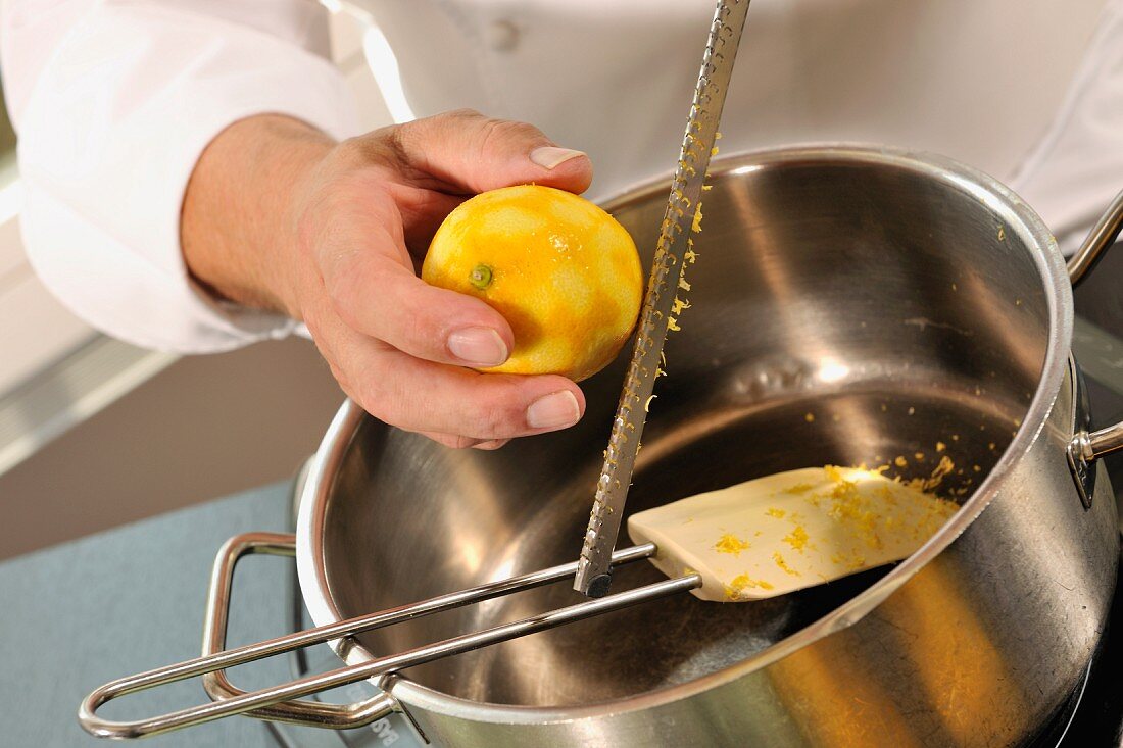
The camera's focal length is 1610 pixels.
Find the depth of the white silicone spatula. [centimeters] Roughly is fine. 55 centimetres.
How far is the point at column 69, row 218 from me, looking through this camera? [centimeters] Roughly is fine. 71 centimetres.
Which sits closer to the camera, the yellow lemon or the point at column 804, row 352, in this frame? The yellow lemon.
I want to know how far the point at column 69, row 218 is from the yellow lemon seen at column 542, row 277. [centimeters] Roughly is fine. 33 centimetres.
